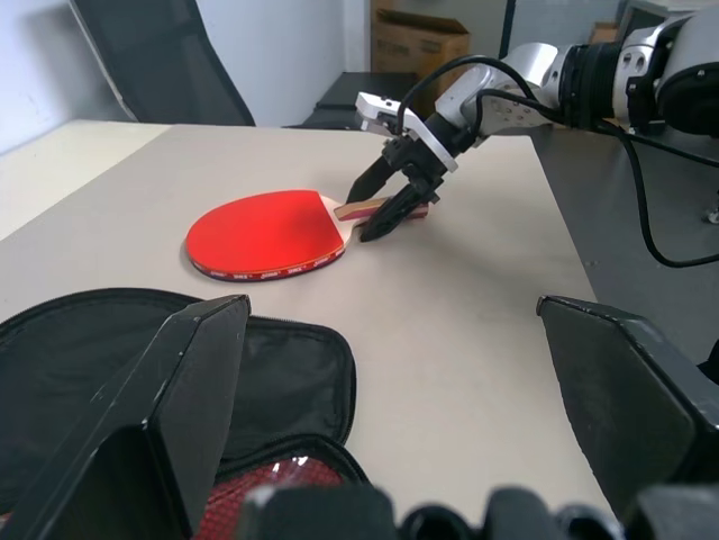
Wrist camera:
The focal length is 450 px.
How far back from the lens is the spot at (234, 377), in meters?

It's about 0.093 m away.

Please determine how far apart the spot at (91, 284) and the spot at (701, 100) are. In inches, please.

About 19.2 in, straight-line.

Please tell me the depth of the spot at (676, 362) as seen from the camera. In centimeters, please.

6.7 cm from the camera.

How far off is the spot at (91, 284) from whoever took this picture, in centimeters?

It's roughly 39.9 cm from the lens.

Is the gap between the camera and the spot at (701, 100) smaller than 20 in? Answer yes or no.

Yes.

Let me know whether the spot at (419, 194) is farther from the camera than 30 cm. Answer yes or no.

Yes.

